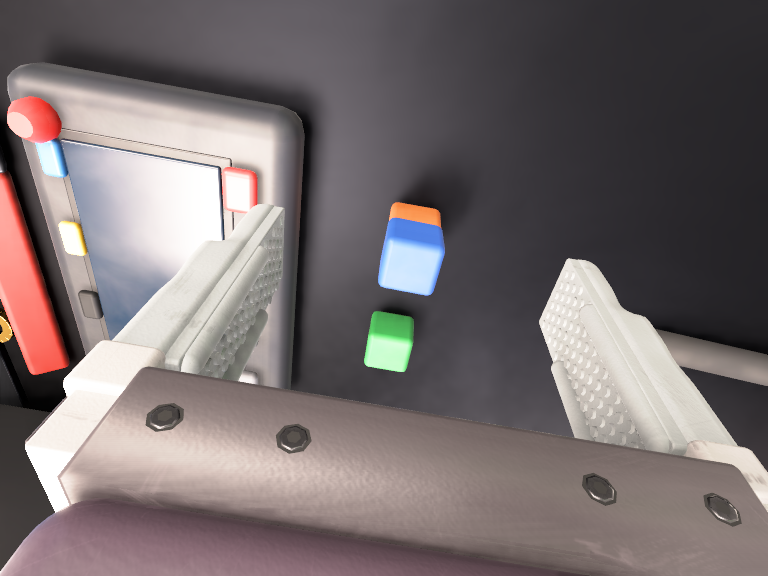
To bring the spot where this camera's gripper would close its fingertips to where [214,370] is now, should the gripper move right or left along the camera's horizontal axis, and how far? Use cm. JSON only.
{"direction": "left", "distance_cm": 5.2}

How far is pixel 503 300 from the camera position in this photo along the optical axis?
397mm

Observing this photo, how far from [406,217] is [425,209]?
26 mm

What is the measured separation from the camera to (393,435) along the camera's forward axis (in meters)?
0.063

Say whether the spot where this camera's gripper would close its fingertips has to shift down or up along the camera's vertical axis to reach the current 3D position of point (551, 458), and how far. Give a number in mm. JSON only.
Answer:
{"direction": "down", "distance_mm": 32}

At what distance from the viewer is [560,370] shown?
13.3cm

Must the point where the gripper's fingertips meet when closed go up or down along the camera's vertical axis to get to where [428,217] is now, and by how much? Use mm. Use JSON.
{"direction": "up", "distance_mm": 47}

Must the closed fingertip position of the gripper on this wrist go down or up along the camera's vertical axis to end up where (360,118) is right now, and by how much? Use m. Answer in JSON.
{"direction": "up", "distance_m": 0.117}

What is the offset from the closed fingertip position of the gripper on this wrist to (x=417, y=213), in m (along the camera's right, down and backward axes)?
(0.014, -0.050, -0.183)

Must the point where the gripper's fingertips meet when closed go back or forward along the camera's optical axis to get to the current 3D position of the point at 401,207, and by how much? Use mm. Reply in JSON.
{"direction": "forward", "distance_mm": 188}

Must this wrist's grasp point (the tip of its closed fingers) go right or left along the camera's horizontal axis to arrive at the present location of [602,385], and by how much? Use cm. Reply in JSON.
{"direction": "right", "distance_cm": 4.4}

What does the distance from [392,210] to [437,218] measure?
3.5 cm

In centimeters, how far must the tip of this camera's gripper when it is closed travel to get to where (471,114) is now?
20.4

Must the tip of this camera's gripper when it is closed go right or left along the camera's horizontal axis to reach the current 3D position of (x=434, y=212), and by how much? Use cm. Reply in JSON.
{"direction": "right", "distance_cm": 2.7}

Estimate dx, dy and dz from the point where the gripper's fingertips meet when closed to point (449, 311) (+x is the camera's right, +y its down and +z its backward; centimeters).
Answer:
(4.9, 2.9, -25.5)

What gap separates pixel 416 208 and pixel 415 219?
0.070 feet

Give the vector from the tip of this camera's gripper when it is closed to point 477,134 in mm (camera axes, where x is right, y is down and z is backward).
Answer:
(56, -105, -167)

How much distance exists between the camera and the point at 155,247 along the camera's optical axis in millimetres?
337

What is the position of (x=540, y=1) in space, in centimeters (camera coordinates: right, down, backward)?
(9.8, -17.9, -27.4)

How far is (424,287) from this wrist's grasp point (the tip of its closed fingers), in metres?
0.149
